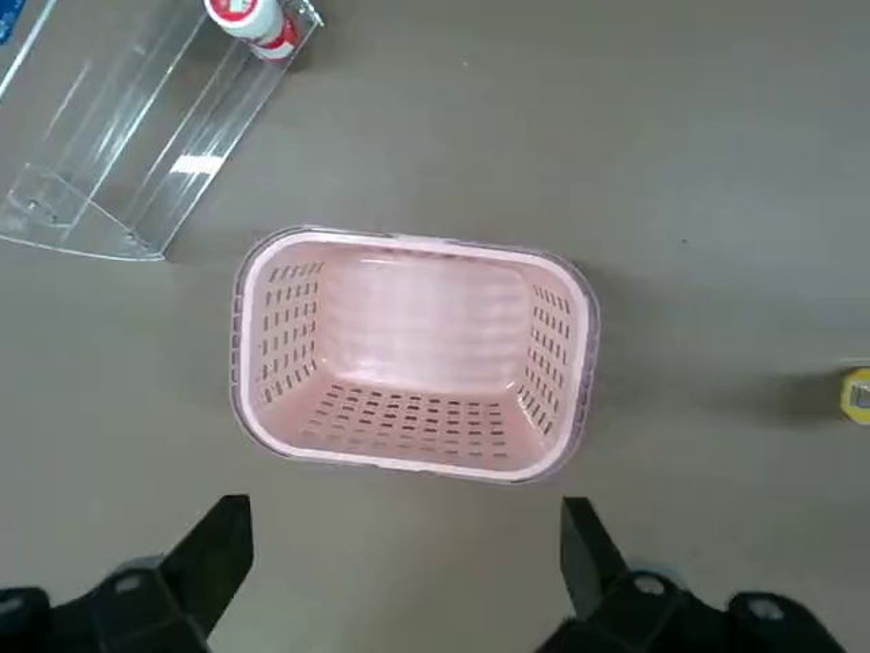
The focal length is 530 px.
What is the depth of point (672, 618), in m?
0.088
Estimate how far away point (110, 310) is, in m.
0.619
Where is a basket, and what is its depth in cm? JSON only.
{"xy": [394, 353], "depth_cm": 61.0}
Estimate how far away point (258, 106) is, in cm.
56.5
